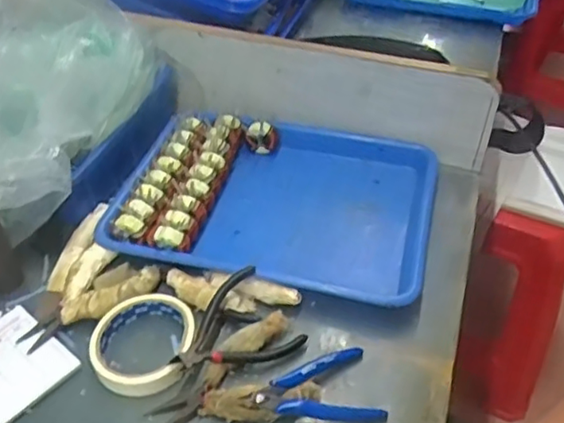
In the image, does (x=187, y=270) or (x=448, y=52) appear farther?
(x=448, y=52)

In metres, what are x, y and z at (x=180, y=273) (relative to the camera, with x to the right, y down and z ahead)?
(-0.099, 0.061, 0.588)

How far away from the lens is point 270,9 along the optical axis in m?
0.90

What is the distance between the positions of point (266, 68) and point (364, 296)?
0.32 m

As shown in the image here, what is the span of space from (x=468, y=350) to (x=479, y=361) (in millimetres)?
52

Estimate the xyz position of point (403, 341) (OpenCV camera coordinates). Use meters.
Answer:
(0.113, 0.121, 0.564)

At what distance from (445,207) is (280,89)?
0.810 feet

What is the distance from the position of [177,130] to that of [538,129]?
44.2 cm

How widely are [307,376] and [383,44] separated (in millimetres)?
402

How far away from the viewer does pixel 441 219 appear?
0.67 meters

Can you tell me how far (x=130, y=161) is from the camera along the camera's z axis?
2.376 feet

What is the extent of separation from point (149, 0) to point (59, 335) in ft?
1.58

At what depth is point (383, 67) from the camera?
0.68m

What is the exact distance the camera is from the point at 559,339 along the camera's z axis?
5.353 ft

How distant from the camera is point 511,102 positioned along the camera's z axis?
720 mm

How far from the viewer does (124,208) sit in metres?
0.62

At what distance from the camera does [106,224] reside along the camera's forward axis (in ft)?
2.02

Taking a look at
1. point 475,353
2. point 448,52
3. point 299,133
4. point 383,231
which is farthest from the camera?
point 475,353

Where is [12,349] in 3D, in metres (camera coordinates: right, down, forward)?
(-0.240, 0.123, 0.539)

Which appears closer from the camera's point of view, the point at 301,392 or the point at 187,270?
the point at 301,392

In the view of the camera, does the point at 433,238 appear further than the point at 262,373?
Yes

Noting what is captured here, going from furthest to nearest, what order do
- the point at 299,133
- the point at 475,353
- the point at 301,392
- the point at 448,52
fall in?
the point at 475,353 → the point at 448,52 → the point at 299,133 → the point at 301,392

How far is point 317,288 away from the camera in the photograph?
568mm
